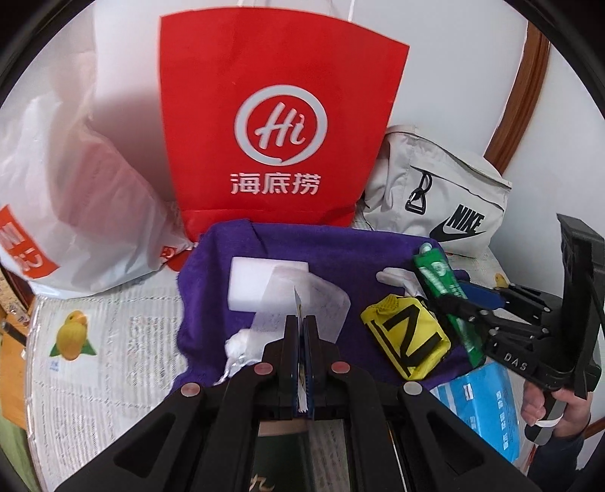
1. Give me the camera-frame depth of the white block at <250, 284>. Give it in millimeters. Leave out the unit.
222
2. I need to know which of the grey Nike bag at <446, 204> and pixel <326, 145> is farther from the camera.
grey Nike bag at <446, 204>
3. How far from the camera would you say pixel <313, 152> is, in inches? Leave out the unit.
9
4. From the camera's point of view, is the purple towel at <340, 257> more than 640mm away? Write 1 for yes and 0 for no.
0
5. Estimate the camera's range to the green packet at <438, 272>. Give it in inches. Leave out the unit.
8
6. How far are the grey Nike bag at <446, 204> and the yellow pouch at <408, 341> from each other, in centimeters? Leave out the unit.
22
